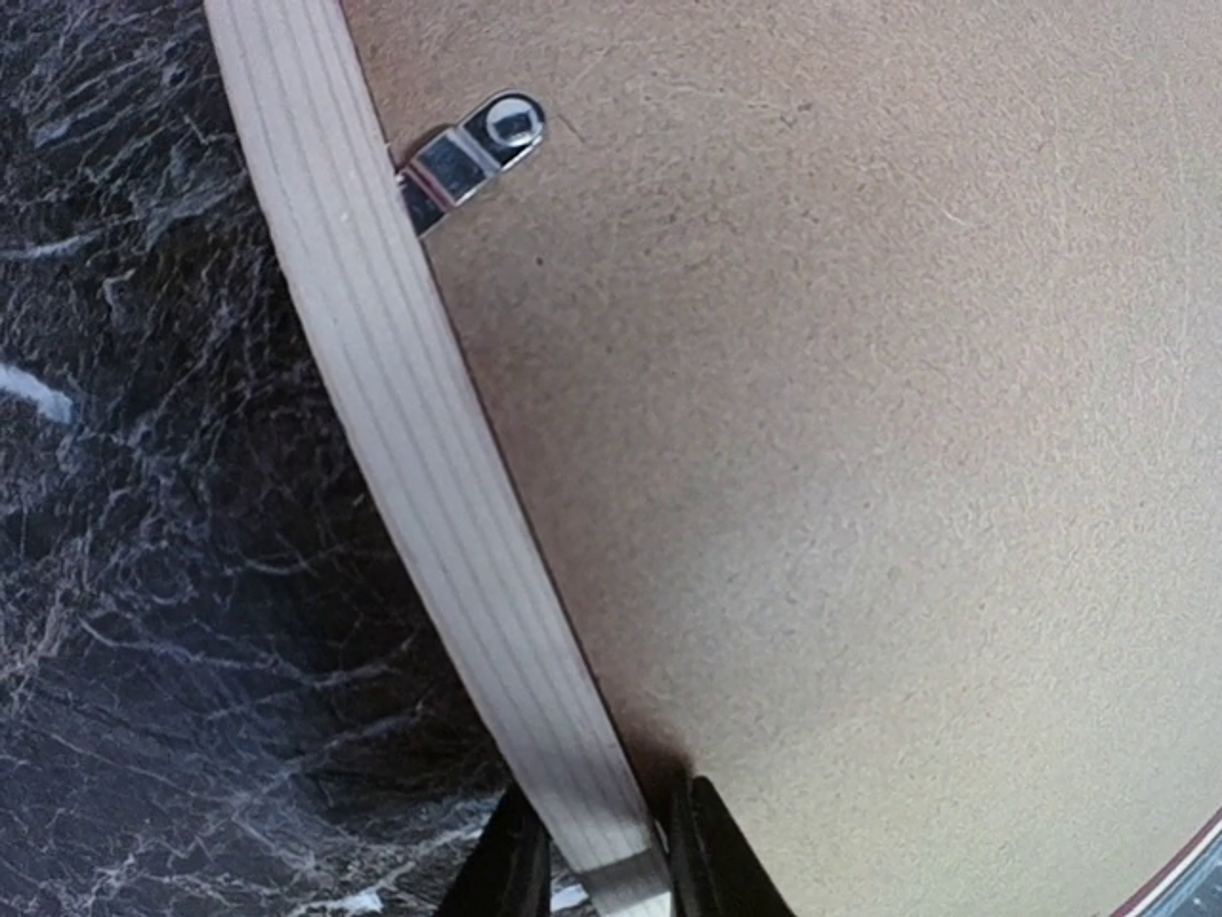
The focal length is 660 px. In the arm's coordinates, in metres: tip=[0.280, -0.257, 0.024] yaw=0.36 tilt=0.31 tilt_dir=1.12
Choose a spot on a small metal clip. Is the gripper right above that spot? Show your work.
Small metal clip: at (499, 134)
Where the gripper would land: (609, 808)
Offset right in the picture ≈ -0.011 m
Offset up in the picture ≈ 0.097 m
Picture right, in the arm's axes = (cos(yaw), sin(yaw)) = (cos(0.36), sin(0.36)) = (0.936, 0.352)
Picture up, in the arm's axes = (-sin(yaw), cos(yaw)) = (-0.352, 0.936)
Move = offset right × picture right + offset up × picture up = -0.011 × (0.936, 0.352) + 0.097 × (-0.352, 0.936) = (-0.044, 0.087) m
Goal = tip + move = (0.280, -0.257) + (-0.044, 0.087) = (0.236, -0.170) m
Length of the move = √((-0.044)² + 0.087²) = 0.097 m
Lined up (within 0.02 m)? 0.097 ≥ 0.02, so no
